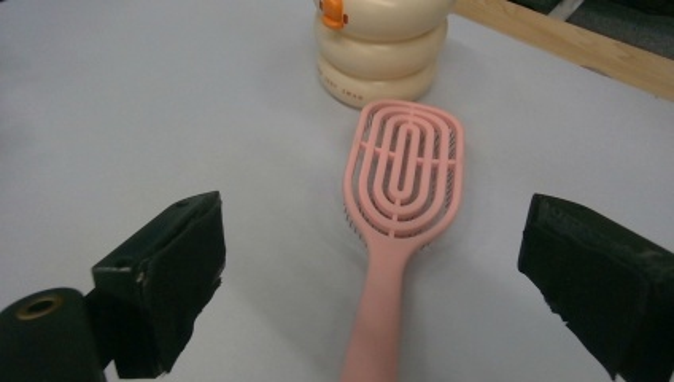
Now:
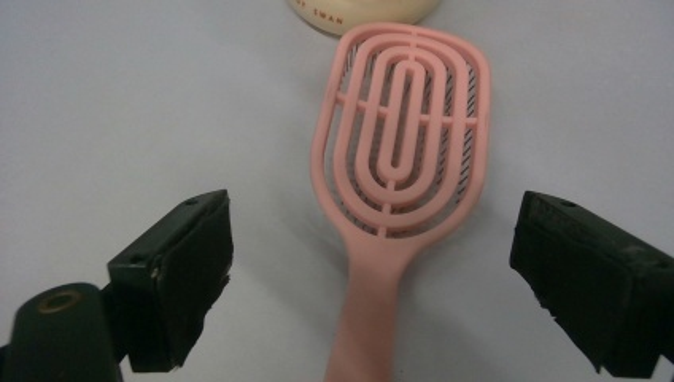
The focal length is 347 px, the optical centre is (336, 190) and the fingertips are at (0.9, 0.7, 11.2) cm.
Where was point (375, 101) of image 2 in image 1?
[386, 148]
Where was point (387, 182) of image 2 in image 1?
[395, 200]
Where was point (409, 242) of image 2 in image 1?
[410, 241]
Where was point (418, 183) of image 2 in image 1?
[417, 201]
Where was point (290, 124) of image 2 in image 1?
[323, 166]
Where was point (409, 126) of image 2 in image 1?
[409, 165]
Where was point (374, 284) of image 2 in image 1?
[385, 273]
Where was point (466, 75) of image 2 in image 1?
[448, 134]
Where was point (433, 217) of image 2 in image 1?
[427, 223]
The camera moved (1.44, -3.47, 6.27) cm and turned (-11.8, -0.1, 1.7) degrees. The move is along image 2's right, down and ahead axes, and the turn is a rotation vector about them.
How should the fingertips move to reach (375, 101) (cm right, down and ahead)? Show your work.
In image 1: (386, 148)
Lens distortion: small
Without the rotation = (386, 148) rotated by (11.8, 0.1, -1.7) degrees = (387, 71)
Parallax in y = 71 - 101 = -30 px
Pixels from centre = 71 - 190 = -119 px
Depth = (focal length · move down - pixels from centre · move ahead) / parallax = (347 · (-3.47) - (-119) · 6.27) / (-30) = (-1204.09 - (-746.13)) / (-30) = -457.96 / (-30) = 15.3 cm
Right of the camera = (x - centre x) · depth / focal length = (375 - 336) · 15.3 / 347 = 1.7 cm
Down from the camera = (y - centre y) · depth / focal length = (101 - 190) · 15.3 / 347 = -3.9 cm
From the fingertips = (right, down, depth) - fingertips = (1.7, -3.9, 15.3) - (0.9, 0.7, 11.2) = (0.8, -4.6, 4.1) cm
Between the fingers? no
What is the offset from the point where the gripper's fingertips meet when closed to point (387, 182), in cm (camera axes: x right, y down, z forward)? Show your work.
In image 1: (395, 200)
Lens distortion: small
Without the rotation = (395, 200) rotated by (11.8, 0.1, -1.7) degrees = (396, 126)
Parallax in y = 126 - 182 = -56 px
Pixels from centre = 126 - 190 = -64 px
Depth = (focal length · move down - pixels from centre · move ahead) / parallax = (347 · (-3.47) - (-64) · 6.27) / (-56) = (-1204.09 - (-401.28)) / (-56) = -802.81 / (-56) = 14.3 cm
Right of the camera = (x - centre x) · depth / focal length = (387 - 336) · 14.3 / 347 = 2.1 cm
Down from the camera = (y - centre y) · depth / focal length = (182 - 190) · 14.3 / 347 = -0.3 cm
From the fingertips = (right, down, depth) - fingertips = (2.1, -0.3, 14.3) - (0.9, 0.7, 11.2) = (1.2, -1.0, 3.1) cm
Between the fingers? no
